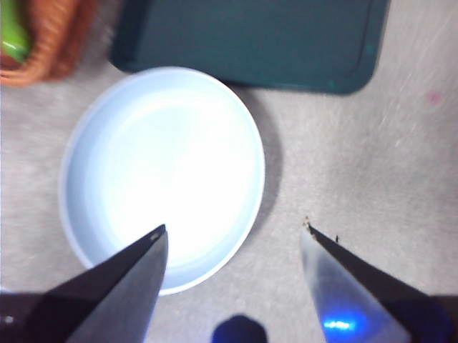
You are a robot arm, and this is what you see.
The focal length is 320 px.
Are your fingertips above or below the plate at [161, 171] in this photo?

below

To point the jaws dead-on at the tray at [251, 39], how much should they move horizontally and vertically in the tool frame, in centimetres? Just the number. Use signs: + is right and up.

1.6, 7.7

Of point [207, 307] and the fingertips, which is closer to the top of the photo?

the fingertips

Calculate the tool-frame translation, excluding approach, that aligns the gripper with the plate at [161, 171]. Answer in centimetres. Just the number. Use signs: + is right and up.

-7.0, -4.1

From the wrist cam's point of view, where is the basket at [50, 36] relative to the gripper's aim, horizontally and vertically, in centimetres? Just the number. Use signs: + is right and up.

-16.6, 8.0

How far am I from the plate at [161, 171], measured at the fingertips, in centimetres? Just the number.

19.2

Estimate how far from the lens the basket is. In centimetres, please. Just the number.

29.2

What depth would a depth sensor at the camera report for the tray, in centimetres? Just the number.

30.2

